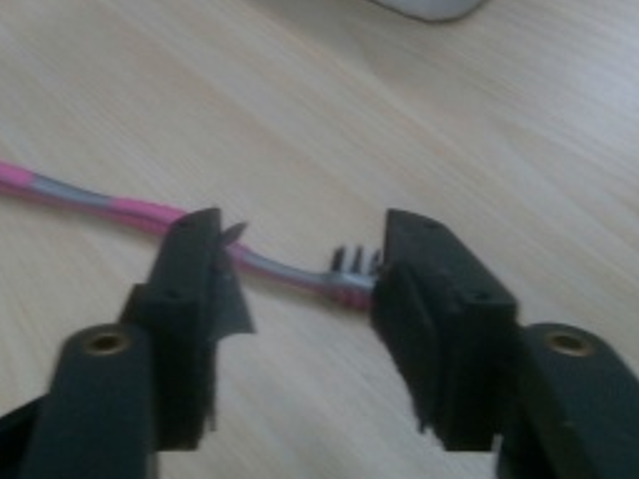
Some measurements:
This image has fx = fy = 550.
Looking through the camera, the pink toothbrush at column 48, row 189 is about 18.4 centimetres away.
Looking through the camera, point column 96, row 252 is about 17.9 centimetres away.
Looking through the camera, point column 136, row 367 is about 6.4 centimetres away.
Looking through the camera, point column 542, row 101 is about 22.7 centimetres away.
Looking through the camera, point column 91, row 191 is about 19.2 centimetres away.
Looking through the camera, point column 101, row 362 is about 6.4 centimetres away.
